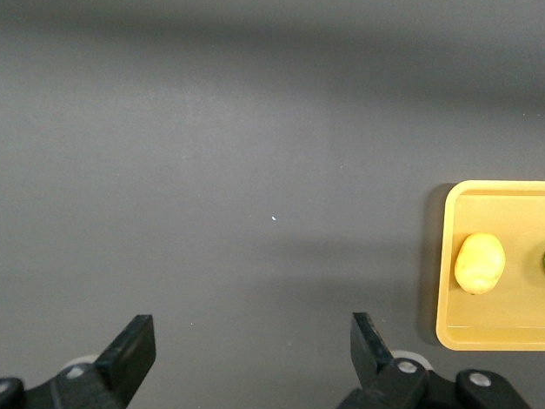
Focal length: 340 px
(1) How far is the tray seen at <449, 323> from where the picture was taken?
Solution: 21.1in.
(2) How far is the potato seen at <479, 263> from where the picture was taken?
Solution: 18.9in.
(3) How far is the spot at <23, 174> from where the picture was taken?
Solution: 20.0in.
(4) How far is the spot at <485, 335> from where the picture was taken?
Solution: 20.9in.
